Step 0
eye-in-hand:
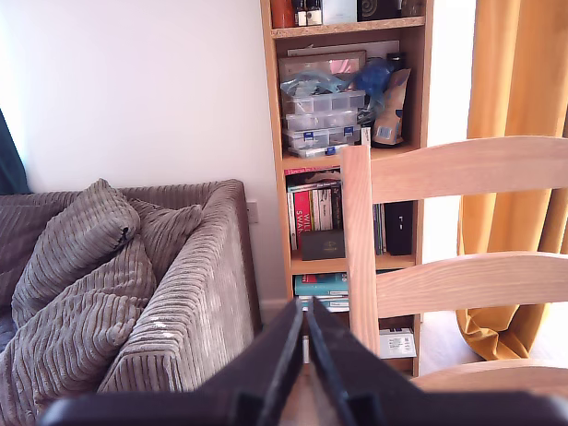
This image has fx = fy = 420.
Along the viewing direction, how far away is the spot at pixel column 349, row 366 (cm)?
8.7cm.
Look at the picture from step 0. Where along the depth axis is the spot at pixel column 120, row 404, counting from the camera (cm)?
5.7cm.
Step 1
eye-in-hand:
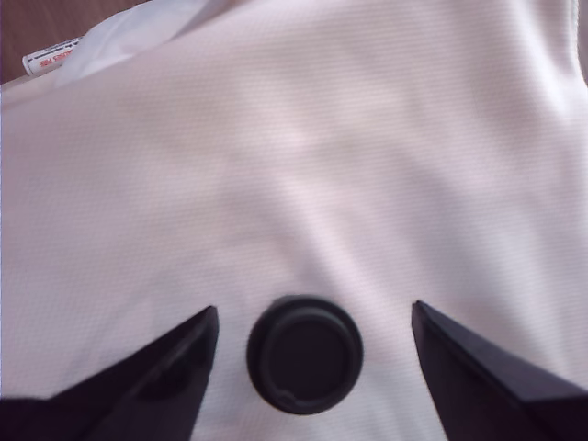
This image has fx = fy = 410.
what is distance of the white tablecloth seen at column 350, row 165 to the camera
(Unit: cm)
16.2cm.
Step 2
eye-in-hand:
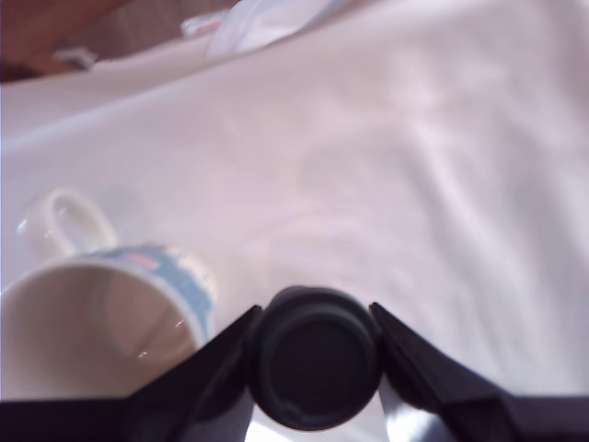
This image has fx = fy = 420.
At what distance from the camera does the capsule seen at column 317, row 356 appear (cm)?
9.8cm.
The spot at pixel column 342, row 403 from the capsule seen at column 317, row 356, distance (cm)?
1.3cm.
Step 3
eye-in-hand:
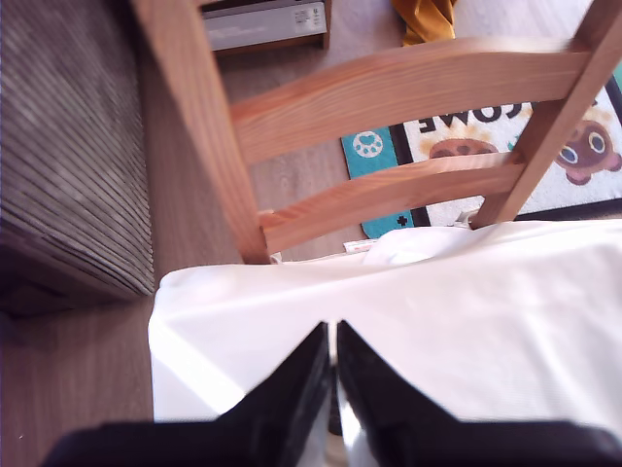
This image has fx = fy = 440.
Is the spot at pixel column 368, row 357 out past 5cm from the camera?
Yes.
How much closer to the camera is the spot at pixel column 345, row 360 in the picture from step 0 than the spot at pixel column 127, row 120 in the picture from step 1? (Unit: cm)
5.3cm.
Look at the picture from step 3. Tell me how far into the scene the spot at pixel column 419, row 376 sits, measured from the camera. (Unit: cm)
37.0cm.
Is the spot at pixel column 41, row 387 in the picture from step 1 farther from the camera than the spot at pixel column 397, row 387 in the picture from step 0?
Yes.
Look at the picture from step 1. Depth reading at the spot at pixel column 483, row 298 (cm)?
17.4cm.
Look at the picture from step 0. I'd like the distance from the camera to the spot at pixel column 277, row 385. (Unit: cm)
8.5cm.
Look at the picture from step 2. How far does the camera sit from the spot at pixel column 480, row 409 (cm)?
6.1cm.
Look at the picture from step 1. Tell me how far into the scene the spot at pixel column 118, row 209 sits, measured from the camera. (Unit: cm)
14.4cm.
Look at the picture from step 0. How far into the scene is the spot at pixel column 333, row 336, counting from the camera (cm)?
10.2cm.
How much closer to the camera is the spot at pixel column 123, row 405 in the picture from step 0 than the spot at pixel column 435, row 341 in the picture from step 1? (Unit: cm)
5.3cm.
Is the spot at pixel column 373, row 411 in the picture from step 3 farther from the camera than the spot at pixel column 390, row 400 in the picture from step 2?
No.
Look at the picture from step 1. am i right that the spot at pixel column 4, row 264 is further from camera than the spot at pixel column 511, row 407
Yes.
